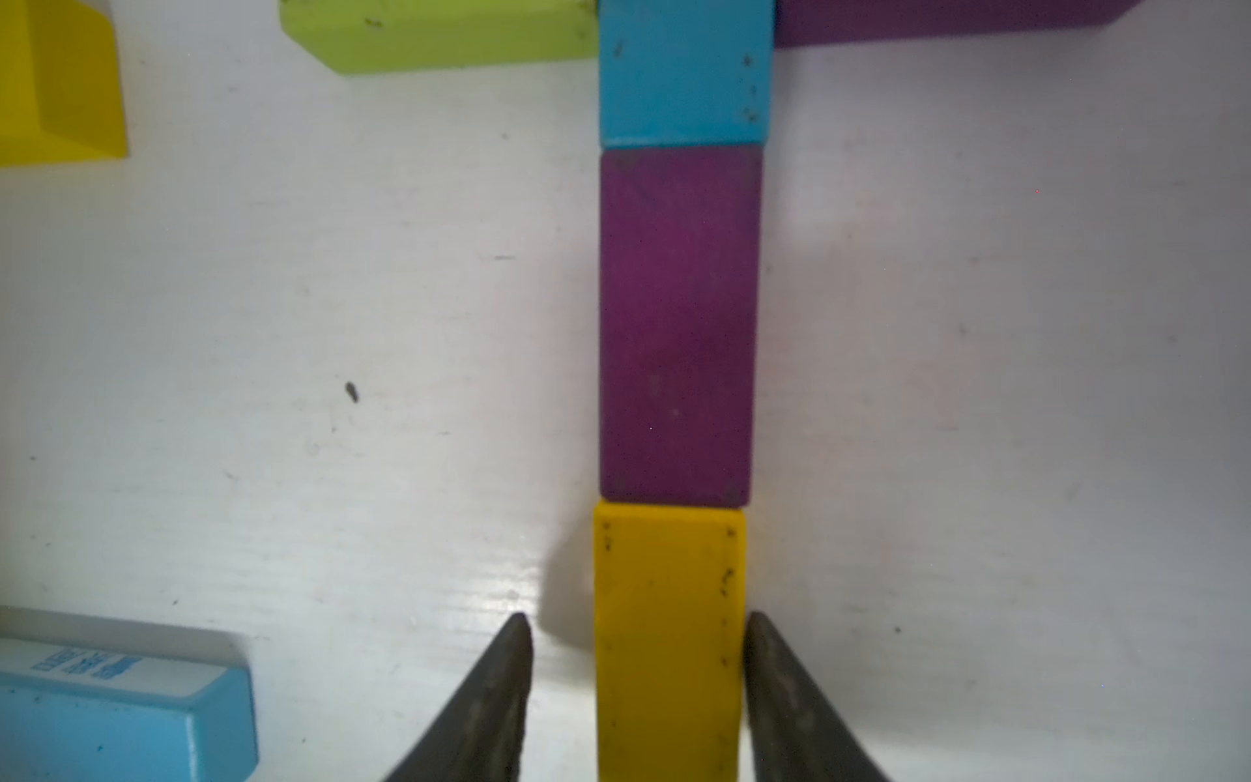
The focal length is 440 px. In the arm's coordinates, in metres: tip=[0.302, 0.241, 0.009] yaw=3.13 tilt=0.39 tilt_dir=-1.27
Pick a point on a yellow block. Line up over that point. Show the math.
Yellow block: pixel (671, 560)
Where the gripper would land: (630, 638)
Error right in the picture ~ 0.009 m
Error up in the picture ~ 0.021 m
Picture right, in the arm's axes = (cos(yaw), sin(yaw)) = (cos(3.13), sin(3.13)) = (-1.000, 0.012)
Picture up, in the arm's axes = (-sin(yaw), cos(yaw)) = (-0.012, -1.000)
Move = error right * picture right + error up * picture up = 0.009 * (-1.000, 0.012) + 0.021 * (-0.012, -1.000) = (-0.009, -0.021) m
New position = tip + move = (0.302, 0.241) + (-0.009, -0.021) = (0.293, 0.220) m
Distance to move = sqrt((-0.009)**2 + (-0.021)**2) = 0.023 m
Lined up before the move (within 0.02 m)? 0.023 >= 0.02, so no
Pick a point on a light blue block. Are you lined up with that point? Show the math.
Light blue block: pixel (684, 53)
Where the gripper would land: (630, 638)
Error right in the picture ~ 0.010 m
Error up in the picture ~ 0.105 m
Picture right, in the arm's axes = (cos(yaw), sin(yaw)) = (cos(3.13), sin(3.13)) = (-1.000, 0.012)
Picture up, in the arm's axes = (-sin(yaw), cos(yaw)) = (-0.012, -1.000)
Move = error right * picture right + error up * picture up = 0.010 * (-1.000, 0.012) + 0.105 * (-0.012, -1.000) = (-0.011, -0.105) m
New position = tip + move = (0.302, 0.241) + (-0.011, -0.105) = (0.291, 0.136) m
Distance to move = sqrt((-0.011)**2 + (-0.105)**2) = 0.106 m
Lined up (within 0.02 m)? 0.106 >= 0.02, so no
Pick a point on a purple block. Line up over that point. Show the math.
Purple block: pixel (679, 197)
Where the gripper would land: (630, 638)
Error right in the picture ~ 0.010 m
Error up in the picture ~ 0.083 m
Picture right, in the arm's axes = (cos(yaw), sin(yaw)) = (cos(3.13), sin(3.13)) = (-1.000, 0.012)
Picture up, in the arm's axes = (-sin(yaw), cos(yaw)) = (-0.012, -1.000)
Move = error right * picture right + error up * picture up = 0.010 * (-1.000, 0.012) + 0.083 * (-0.012, -1.000) = (-0.011, -0.083) m
New position = tip + move = (0.302, 0.241) + (-0.011, -0.083) = (0.291, 0.158) m
Distance to move = sqrt((-0.011)**2 + (-0.083)**2) = 0.084 m
Lined up before the move (within 0.02 m)? 0.084 >= 0.02, so no
